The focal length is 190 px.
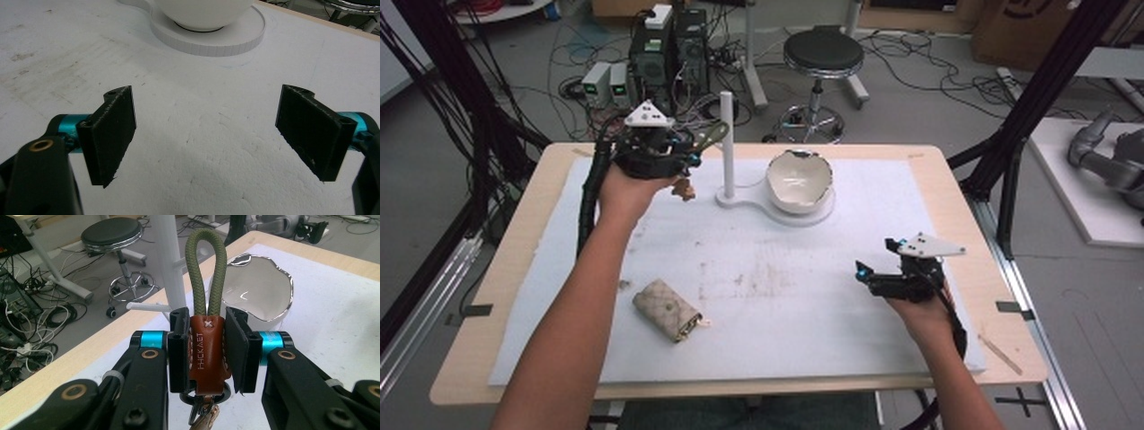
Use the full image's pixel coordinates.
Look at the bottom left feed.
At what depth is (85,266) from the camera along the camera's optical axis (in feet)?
5.698

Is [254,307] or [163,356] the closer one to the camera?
[163,356]

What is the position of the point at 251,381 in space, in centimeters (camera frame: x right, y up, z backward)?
(2.7, -2.6, -8.3)

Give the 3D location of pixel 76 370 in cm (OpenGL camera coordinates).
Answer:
(-18.6, -8.0, -31.9)

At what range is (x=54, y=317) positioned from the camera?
130.9 cm

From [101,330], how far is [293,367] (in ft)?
1.230

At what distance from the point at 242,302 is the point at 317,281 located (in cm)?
24.0

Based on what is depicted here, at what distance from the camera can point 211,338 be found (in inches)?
3.94

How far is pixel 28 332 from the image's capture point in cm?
122.8

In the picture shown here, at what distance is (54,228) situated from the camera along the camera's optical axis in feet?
4.445

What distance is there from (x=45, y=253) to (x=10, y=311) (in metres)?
0.457

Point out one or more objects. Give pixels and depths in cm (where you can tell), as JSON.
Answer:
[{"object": "keychain", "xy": [206, 345], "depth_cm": 9.9}, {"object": "short peg", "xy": [148, 306], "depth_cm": 19.3}, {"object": "white bowl", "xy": [264, 291], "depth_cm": 33.2}, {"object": "white post", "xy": [170, 259]}]

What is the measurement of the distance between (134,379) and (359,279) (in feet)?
1.850

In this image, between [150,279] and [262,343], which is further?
[150,279]

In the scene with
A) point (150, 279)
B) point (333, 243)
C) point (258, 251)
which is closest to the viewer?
point (258, 251)

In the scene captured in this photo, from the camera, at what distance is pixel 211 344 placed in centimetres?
10.0

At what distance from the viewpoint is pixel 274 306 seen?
311 mm

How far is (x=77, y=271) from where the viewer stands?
1.683 metres
